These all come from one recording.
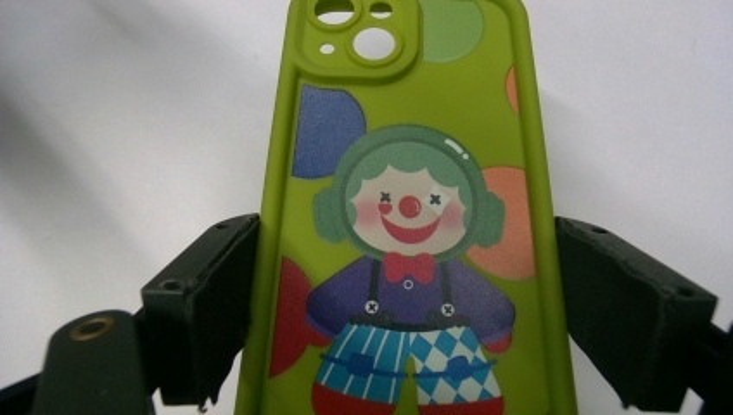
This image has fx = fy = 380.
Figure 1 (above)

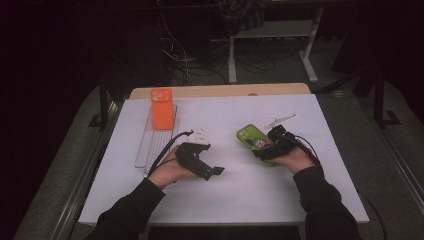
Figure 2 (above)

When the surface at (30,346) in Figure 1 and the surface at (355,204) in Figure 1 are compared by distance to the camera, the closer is the surface at (355,204) in Figure 1.
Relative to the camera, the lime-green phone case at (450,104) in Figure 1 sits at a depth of 94 millimeters.
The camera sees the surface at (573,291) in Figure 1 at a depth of 79 millimeters.
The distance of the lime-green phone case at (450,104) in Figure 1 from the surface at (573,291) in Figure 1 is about 51 millimeters.
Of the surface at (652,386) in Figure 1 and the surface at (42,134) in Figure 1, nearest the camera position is the surface at (652,386) in Figure 1.
